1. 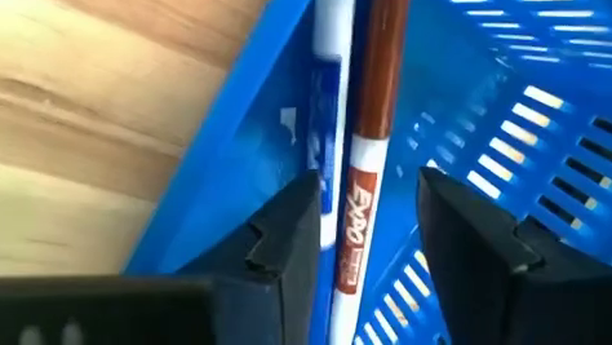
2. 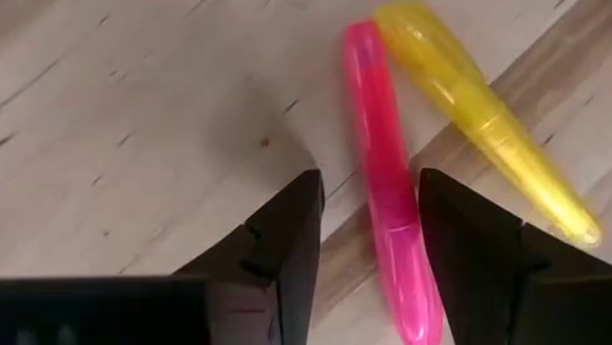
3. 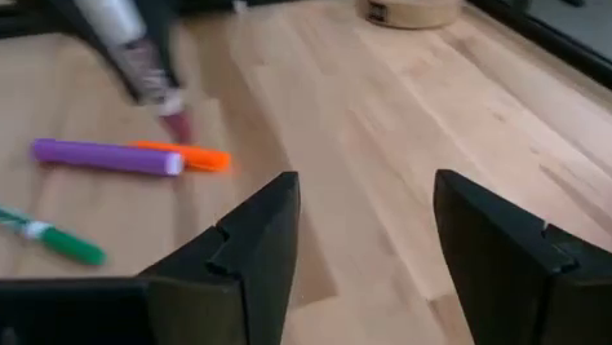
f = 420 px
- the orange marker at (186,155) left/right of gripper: Left.
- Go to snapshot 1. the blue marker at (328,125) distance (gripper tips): 20 millimetres.
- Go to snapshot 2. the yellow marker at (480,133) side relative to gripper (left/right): Right.
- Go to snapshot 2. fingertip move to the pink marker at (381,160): Right by 2 millimetres, up by 8 millimetres, back by 2 millimetres.
